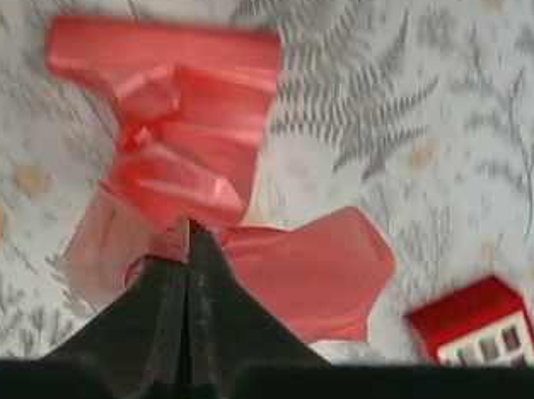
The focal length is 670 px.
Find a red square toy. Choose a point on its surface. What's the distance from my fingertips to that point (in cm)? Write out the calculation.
Where the fingertips would meet: at (188, 245), depth ≈ 14.9 cm
Red square toy: at (476, 326), depth ≈ 39.1 cm
Forward = object depth - fingertip depth = 39.1 - 14.9 = 24.2 cm
Right of the fingertips ≈ 16.6 cm
Down from the fingertips ≈ 7.9 cm
Distance = √(forward² + right² + down²) = √(24.2² + 16.6² + 7.9²) = 30.4 cm
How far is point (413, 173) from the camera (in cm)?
39.4
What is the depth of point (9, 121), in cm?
36.0
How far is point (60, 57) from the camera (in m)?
0.33
